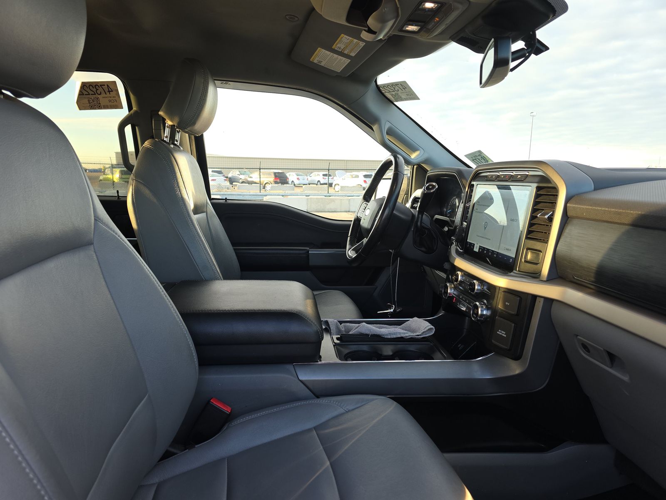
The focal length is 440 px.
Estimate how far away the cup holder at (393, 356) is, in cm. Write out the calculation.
Opposite edges: (344, 355), (431, 355)
Real span ≈ 20.0 cm
Span in pixels = 431 − 344 = 87 px
Depth = focal length × real span / span in pixels = 440 × 20.0 / 87 = 101.1 cm
